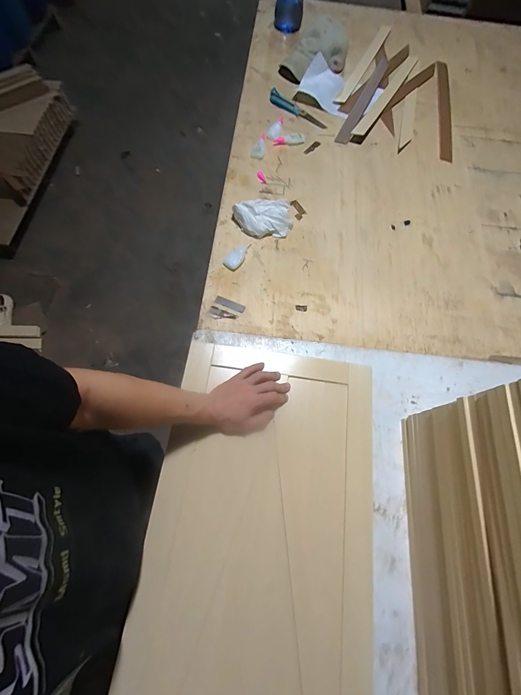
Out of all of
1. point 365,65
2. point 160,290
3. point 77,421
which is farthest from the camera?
point 160,290

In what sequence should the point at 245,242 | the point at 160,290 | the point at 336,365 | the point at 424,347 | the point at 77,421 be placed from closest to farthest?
1. the point at 77,421
2. the point at 336,365
3. the point at 424,347
4. the point at 245,242
5. the point at 160,290

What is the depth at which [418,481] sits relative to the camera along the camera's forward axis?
1.861 feet

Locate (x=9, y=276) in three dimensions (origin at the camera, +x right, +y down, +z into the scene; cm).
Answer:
(-137.3, -38.7, 159.1)

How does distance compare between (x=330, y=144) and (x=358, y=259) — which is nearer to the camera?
(x=358, y=259)

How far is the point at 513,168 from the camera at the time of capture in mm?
951

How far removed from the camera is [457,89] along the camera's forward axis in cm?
109.9

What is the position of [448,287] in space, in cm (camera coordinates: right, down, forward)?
(49.9, -15.9, 77.3)

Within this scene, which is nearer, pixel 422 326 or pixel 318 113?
pixel 422 326

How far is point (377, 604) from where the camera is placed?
0.524 m

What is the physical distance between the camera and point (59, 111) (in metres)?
1.704

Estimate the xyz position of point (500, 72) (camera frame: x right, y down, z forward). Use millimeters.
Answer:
(942, -1079, 1145)

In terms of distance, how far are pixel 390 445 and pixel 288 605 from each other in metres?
0.353

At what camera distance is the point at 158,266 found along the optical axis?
185.9 centimetres

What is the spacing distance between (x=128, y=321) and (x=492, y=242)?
1.598 m

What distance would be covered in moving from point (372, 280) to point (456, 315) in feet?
0.741

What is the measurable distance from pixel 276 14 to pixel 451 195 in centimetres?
104.7

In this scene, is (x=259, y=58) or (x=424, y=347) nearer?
(x=424, y=347)

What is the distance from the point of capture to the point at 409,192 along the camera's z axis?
0.896m

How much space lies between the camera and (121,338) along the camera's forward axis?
4.912 ft

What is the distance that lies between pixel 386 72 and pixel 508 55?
21.92 inches

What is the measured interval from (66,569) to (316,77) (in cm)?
143.7

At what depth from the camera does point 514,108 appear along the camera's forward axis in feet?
3.516
